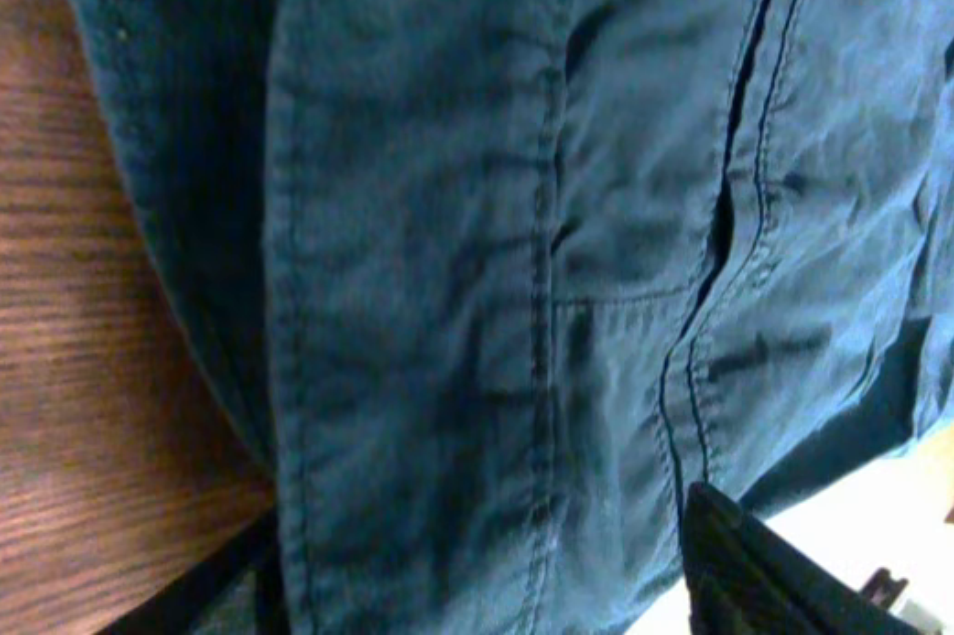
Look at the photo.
Work out how much the end effector should move sideways and vertically to point at the large dark navy-blue fabric garment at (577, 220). -> right: 13 mm; up: 41 mm
how far forward must the claw go to be level with the large dark navy-blue fabric garment -> 28 mm
